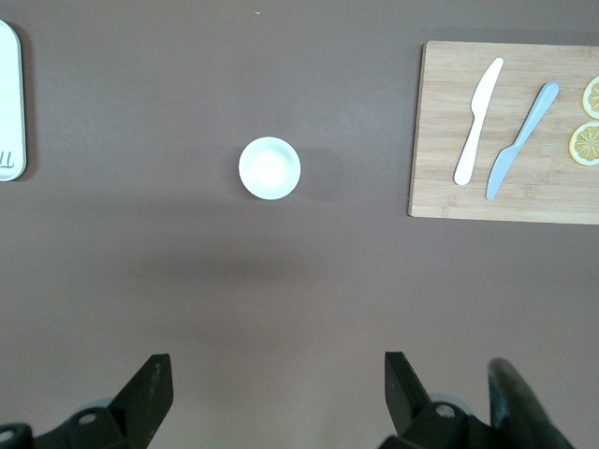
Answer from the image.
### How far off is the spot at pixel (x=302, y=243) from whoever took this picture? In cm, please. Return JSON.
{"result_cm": 54.3}

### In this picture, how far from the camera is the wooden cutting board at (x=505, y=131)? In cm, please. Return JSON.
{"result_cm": 49.4}

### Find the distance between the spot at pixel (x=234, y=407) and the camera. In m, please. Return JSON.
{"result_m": 0.593}

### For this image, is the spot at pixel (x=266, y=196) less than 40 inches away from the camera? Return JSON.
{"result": true}

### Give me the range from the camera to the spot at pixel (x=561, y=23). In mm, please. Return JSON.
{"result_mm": 482}

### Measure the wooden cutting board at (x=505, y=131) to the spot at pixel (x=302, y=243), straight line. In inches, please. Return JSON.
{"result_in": 12.7}

